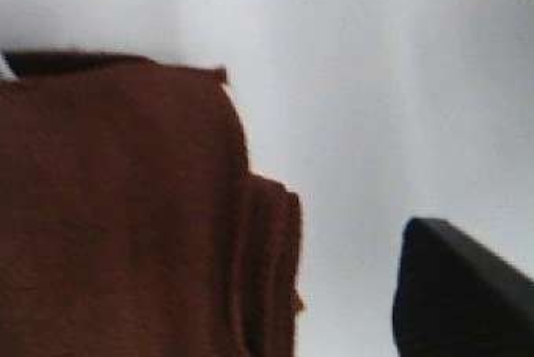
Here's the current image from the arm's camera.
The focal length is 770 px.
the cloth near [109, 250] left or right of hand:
Left.
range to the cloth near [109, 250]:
8.6 inches.
